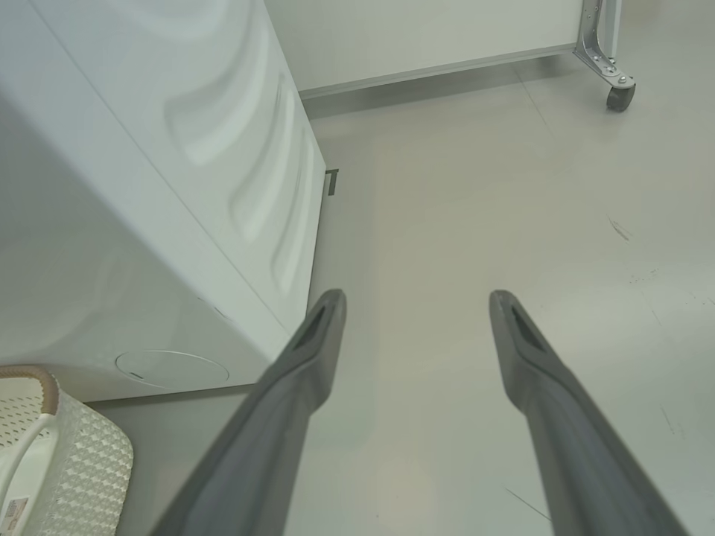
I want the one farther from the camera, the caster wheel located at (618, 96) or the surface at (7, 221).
caster wheel located at (618, 96)

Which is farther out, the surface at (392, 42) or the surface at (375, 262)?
surface at (392, 42)

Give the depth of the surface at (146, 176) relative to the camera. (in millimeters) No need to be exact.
279

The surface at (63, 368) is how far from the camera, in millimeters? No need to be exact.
423

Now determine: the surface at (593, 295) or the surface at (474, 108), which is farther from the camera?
surface at (474, 108)

